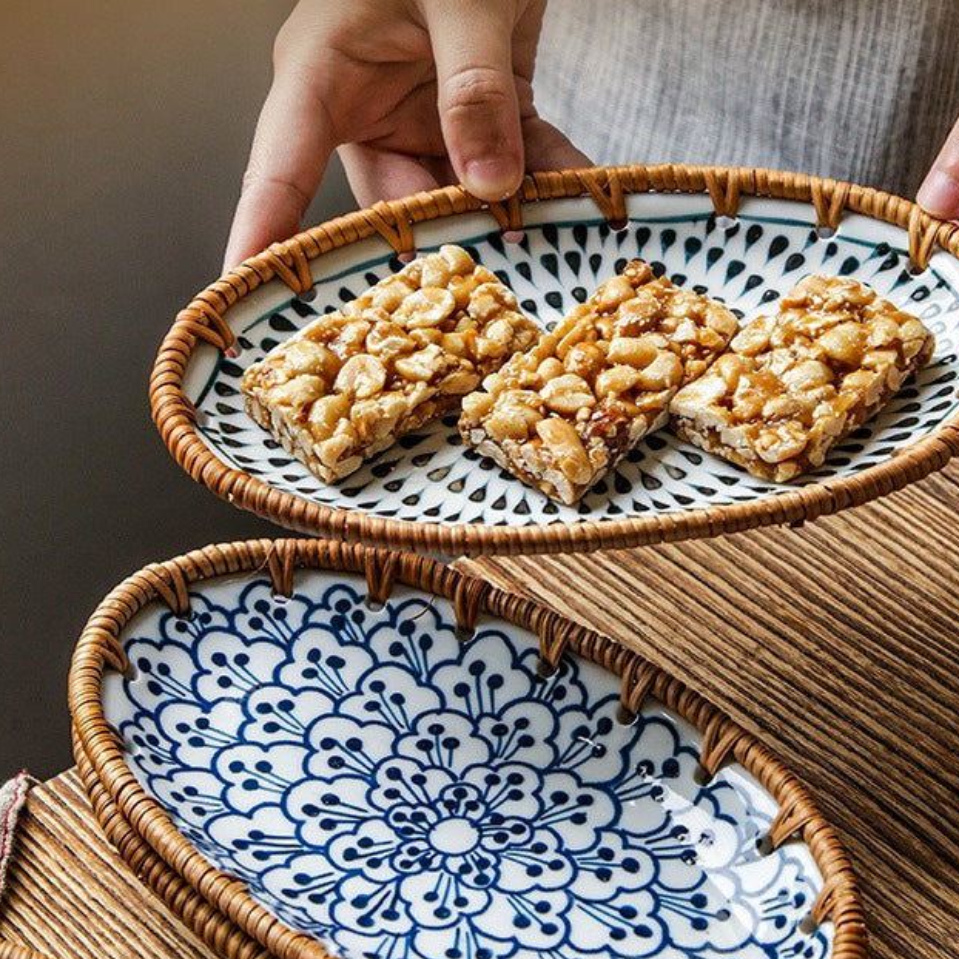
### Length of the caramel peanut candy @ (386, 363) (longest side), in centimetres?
In the real world, the longest dimension of the caramel peanut candy @ (386, 363) is about 7.7 cm.

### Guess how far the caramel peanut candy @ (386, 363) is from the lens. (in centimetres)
Measured from the camera, the caramel peanut candy @ (386, 363) is 64.1 cm away.

